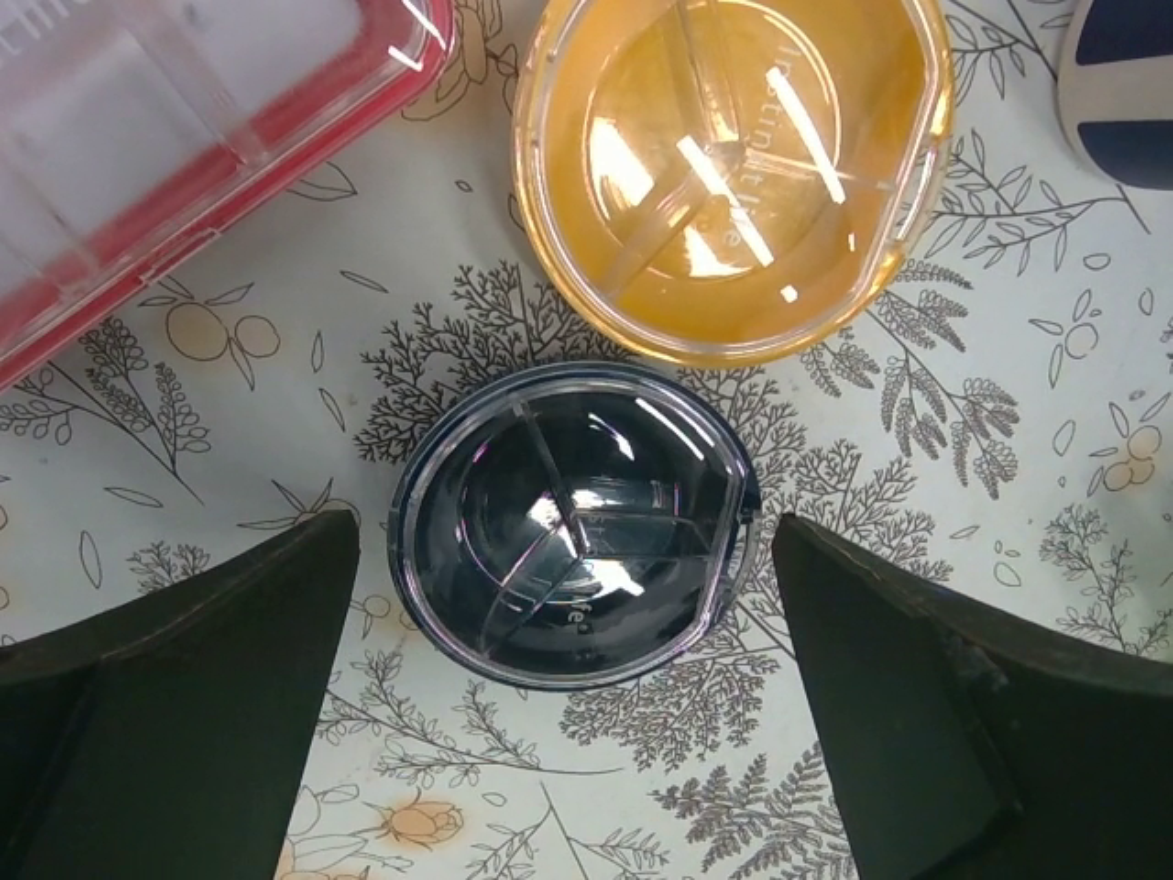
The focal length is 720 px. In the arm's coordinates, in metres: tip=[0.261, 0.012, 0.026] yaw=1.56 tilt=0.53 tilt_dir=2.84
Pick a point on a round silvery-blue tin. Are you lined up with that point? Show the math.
Round silvery-blue tin: pixel (572, 523)
Going straight down, the gripper lands at: (565, 533)
Gap right in the image: about 0.001 m
Gap up in the image: about 0.004 m
Image right, in the arm's axes = (cos(yaw), sin(yaw)) = (cos(1.56), sin(1.56)) = (0.011, 1.000)
Image up, in the arm's axes = (-sin(yaw), cos(yaw)) = (-1.000, 0.011)
Move = gap right * image right + gap up * image up = 0.001 * (0.011, 1.000) + 0.004 * (-1.000, 0.011) = (-0.004, 0.001) m
Goal = tip + move = (0.261, 0.012) + (-0.004, 0.001) = (0.257, 0.013) m
Distance to move = sqrt((-0.004)^2 + 0.001^2) = 0.004 m
Lined up (within 0.02 m)? 0.004 < 0.02, so yes
